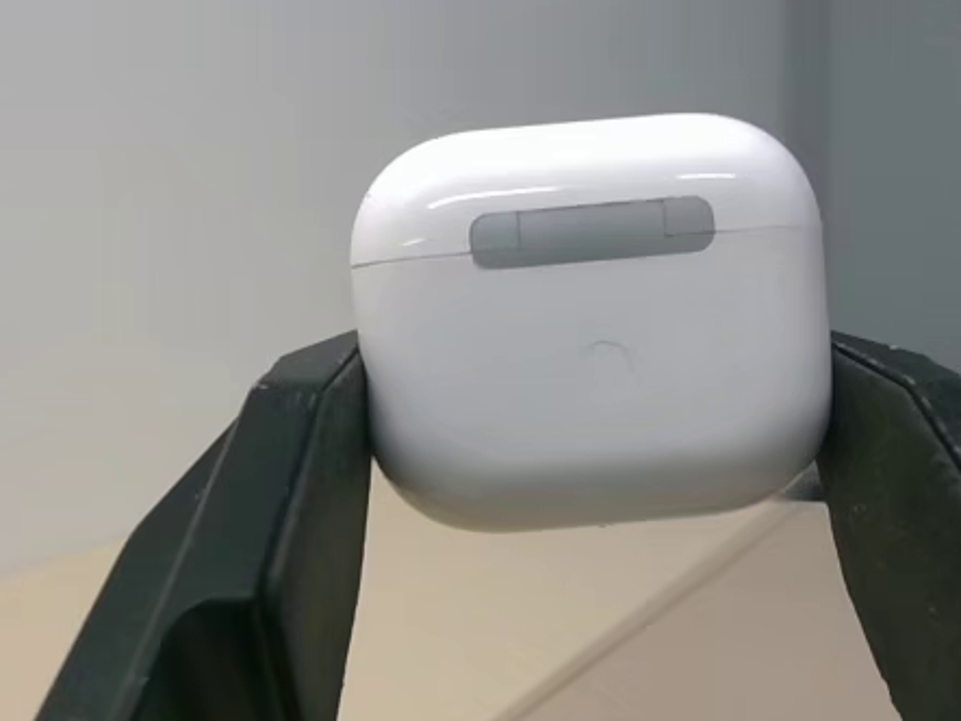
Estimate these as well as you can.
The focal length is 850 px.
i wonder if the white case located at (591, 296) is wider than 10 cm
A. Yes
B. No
B
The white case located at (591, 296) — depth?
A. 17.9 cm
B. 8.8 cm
B
